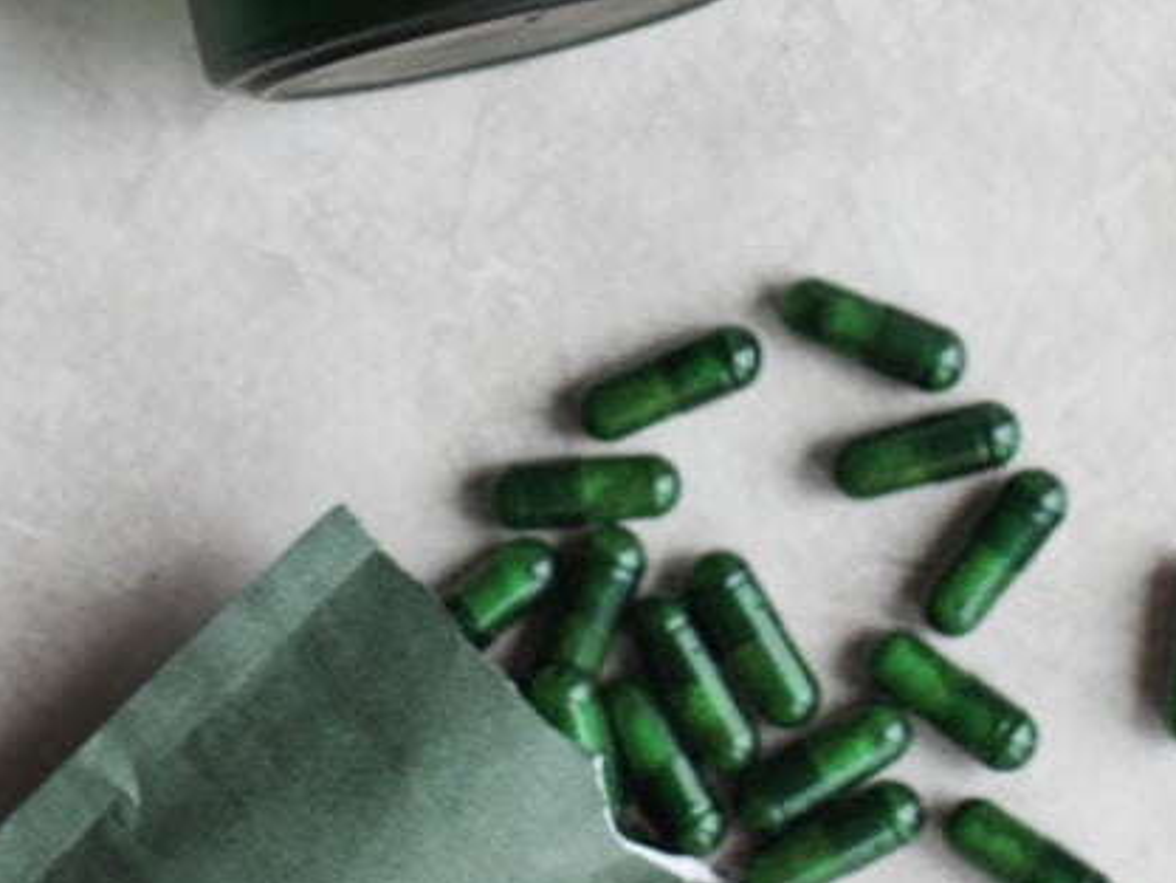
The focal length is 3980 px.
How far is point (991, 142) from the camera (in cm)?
48.0
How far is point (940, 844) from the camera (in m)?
0.48
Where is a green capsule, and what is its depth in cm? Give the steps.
Location: (875, 334)
Edges: (782, 294), (963, 368)
Apparent size = √((963 − 782)² + (368 − 294)²) = 196 px
Real size ≈ 2.3 cm
Depth = focal length × real size ÷ apparent size = 3980 × 2.3 ÷ 196 = 46.7 cm
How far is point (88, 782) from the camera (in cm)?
46.1
